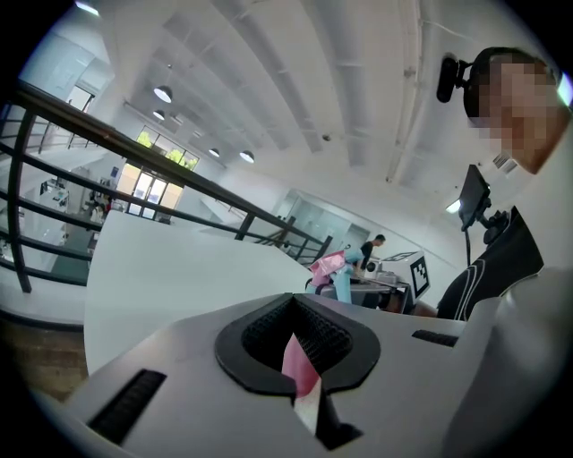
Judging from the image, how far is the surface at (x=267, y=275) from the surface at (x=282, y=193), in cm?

467cm

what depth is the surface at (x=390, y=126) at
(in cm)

205cm

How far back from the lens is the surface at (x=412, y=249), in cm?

300cm

